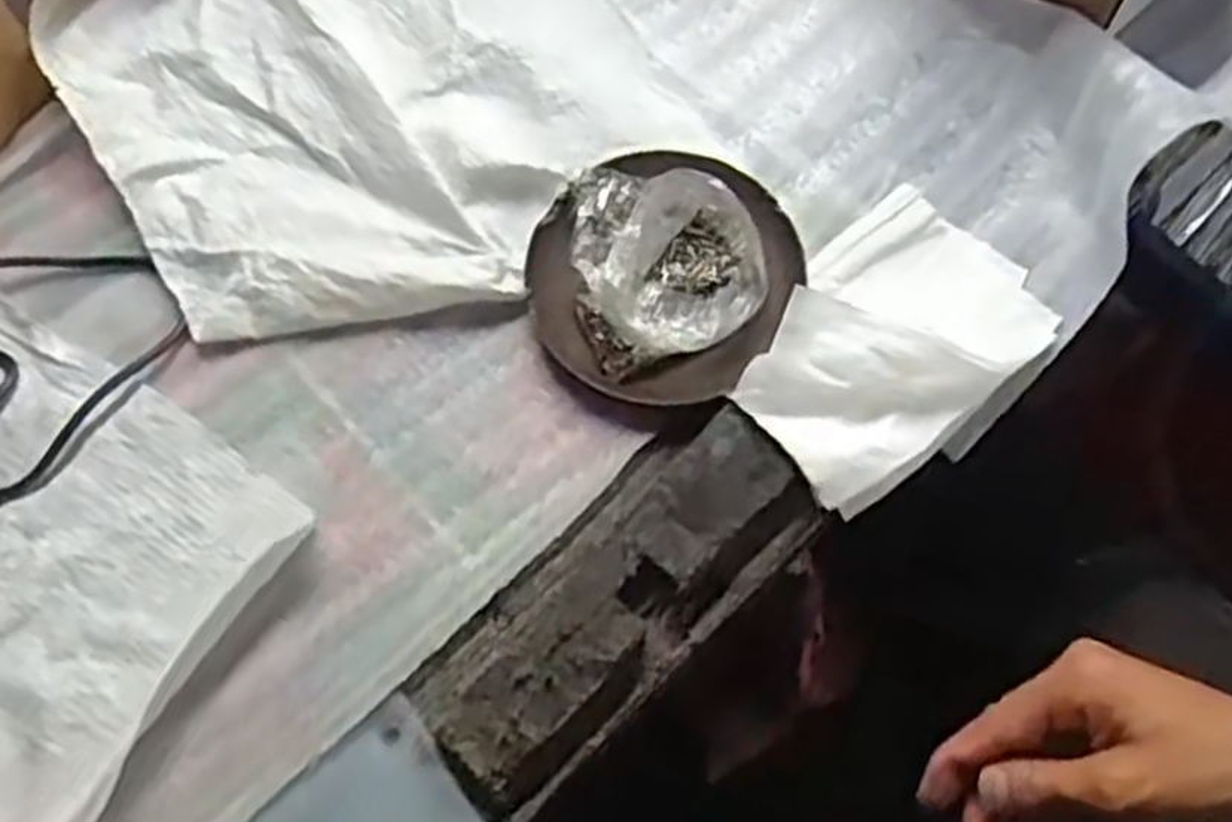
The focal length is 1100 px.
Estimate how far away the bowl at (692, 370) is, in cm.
46.7
